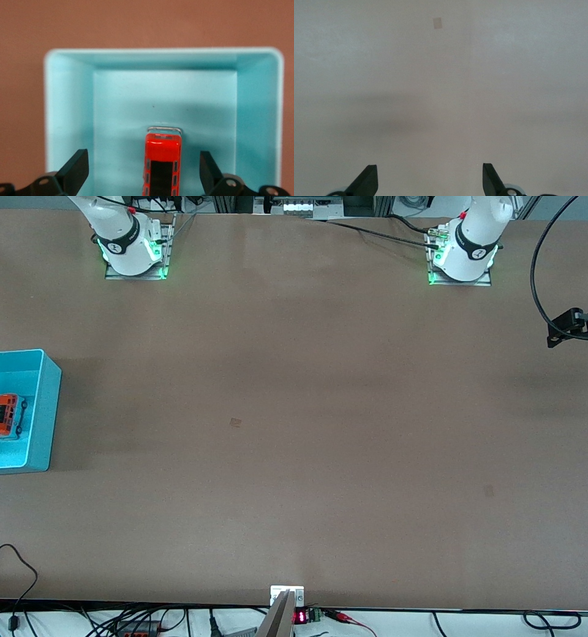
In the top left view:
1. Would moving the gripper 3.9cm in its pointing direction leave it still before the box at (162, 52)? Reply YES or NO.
YES
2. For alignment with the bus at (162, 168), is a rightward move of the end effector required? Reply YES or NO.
YES
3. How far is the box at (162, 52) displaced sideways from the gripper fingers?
right 16mm
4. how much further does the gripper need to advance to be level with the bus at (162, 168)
roughly 65mm
